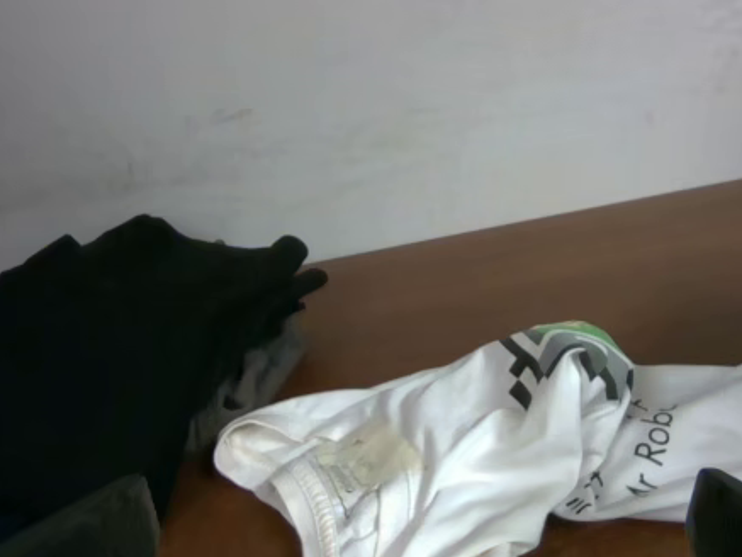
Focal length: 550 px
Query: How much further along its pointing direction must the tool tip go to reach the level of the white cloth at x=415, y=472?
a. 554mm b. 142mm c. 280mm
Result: b
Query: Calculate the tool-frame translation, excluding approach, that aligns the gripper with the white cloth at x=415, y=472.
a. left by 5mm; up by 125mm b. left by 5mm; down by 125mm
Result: b
